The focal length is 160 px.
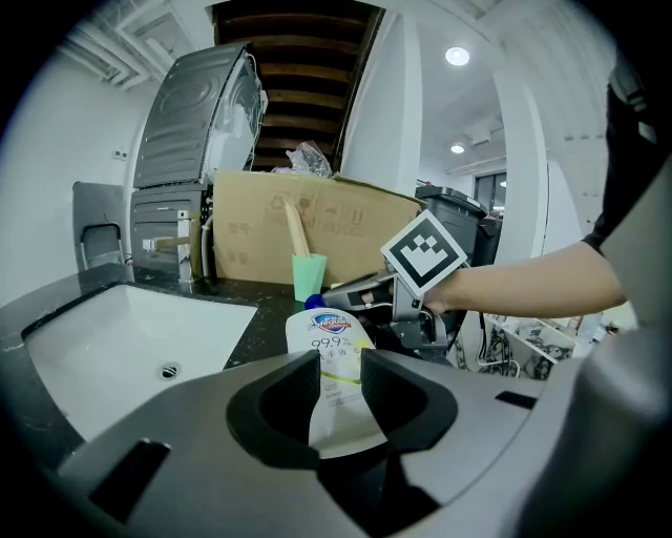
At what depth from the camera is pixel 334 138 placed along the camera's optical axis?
56.89 inches

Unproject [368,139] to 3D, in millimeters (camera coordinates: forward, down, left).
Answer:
(932, -942, -209)

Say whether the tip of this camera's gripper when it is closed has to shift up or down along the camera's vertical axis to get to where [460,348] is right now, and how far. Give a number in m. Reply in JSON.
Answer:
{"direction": "down", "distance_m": 0.271}

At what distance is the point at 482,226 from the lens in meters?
0.961

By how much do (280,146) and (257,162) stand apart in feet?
1.262

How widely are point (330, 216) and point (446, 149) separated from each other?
19.634 feet

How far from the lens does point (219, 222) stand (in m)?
0.324

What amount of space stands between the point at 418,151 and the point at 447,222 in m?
0.409

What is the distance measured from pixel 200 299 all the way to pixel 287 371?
334 mm

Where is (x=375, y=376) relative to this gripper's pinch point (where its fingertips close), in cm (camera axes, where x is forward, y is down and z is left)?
(-3.0, 0.7, -1.3)

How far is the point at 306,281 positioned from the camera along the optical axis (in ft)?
0.997

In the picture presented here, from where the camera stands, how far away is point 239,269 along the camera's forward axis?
0.373 m

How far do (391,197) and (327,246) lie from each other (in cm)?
19.4

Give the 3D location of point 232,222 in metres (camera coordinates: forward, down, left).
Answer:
(0.327, -0.116, 0.251)

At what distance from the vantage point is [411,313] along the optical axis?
0.164m

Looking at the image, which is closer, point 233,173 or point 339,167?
point 233,173

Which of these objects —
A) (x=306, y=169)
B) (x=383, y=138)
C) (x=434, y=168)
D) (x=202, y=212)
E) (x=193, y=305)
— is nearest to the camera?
(x=193, y=305)

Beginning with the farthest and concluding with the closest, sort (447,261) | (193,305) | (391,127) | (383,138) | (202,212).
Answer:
(383,138) → (391,127) → (202,212) → (193,305) → (447,261)

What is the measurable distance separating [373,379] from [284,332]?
16.9 centimetres

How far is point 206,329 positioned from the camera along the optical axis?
0.205m

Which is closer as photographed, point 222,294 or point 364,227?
point 222,294

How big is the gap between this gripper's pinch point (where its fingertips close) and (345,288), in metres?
0.115

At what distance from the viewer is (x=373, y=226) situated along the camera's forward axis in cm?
37.2

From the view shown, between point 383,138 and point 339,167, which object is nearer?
point 383,138

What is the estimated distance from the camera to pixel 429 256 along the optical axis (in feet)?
0.470

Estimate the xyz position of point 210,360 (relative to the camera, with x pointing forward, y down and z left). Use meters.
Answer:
(0.152, 0.113, 0.161)

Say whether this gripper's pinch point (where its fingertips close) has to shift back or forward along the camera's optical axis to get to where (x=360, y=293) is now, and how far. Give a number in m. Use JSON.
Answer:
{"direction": "forward", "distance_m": 0.093}
